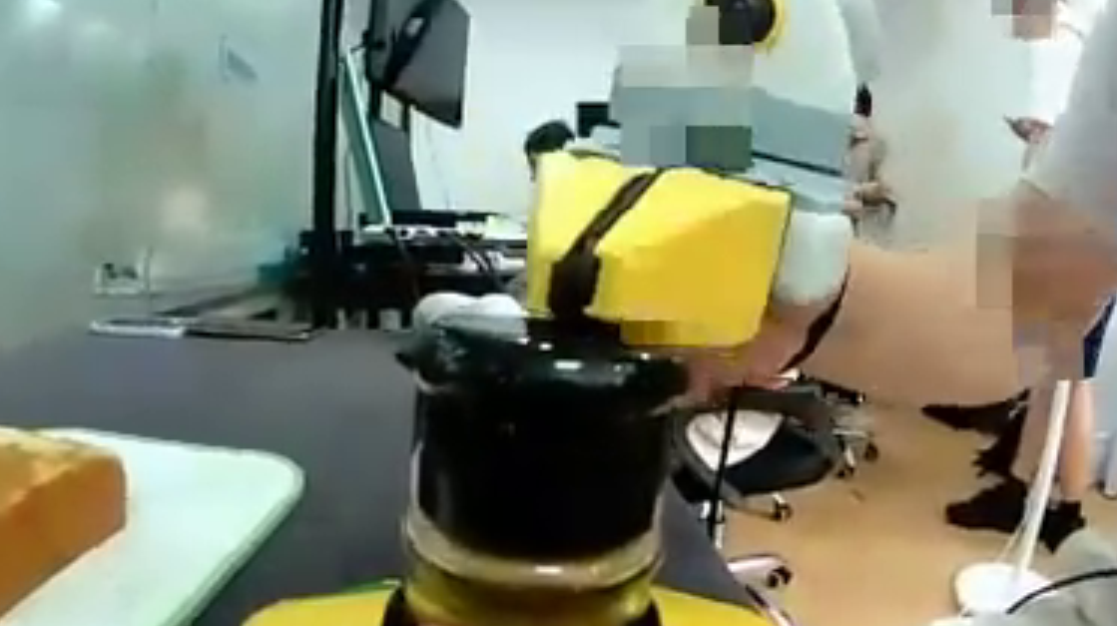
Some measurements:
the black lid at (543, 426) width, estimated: 1.3 inches
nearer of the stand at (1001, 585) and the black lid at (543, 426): the black lid
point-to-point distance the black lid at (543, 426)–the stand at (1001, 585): 69.4 inches
